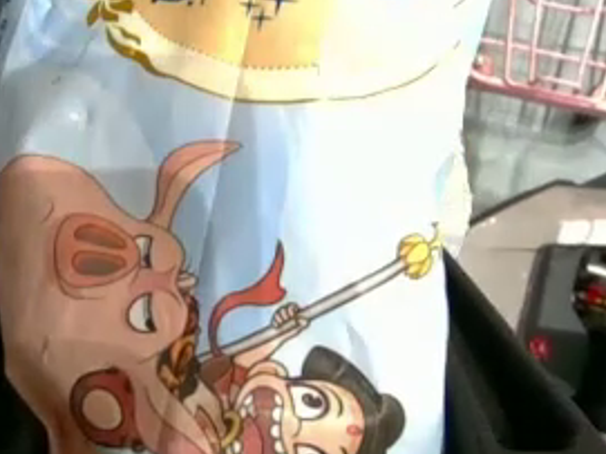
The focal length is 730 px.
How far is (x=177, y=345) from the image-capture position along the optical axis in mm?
79

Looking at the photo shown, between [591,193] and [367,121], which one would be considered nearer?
[367,121]

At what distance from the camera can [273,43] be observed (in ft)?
0.284

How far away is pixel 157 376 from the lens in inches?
3.06

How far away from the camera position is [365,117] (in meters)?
0.087

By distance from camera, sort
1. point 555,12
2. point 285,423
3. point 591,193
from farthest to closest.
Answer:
1. point 555,12
2. point 591,193
3. point 285,423

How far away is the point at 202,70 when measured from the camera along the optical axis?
0.285 feet

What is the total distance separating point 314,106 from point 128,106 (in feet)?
0.072

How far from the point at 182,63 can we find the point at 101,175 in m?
0.017

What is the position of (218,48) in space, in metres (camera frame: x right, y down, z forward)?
(-0.010, -0.021, 0.087)

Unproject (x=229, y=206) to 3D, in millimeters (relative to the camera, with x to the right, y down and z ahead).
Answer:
(-9, -2, 83)

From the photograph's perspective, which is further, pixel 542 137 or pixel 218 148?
pixel 542 137

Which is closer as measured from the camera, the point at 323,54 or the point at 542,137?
the point at 323,54

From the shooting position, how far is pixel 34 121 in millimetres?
85

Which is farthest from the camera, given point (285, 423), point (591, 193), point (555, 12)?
point (555, 12)

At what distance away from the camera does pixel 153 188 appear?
8.4 centimetres

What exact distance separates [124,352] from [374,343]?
2.7cm

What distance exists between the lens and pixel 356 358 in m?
0.081

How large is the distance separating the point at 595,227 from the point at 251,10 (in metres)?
0.950

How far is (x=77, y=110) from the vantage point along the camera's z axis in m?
0.086

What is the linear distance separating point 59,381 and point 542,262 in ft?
3.011

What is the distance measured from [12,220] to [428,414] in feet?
0.171

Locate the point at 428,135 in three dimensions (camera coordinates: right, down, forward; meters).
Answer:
(0.014, -0.011, 0.090)
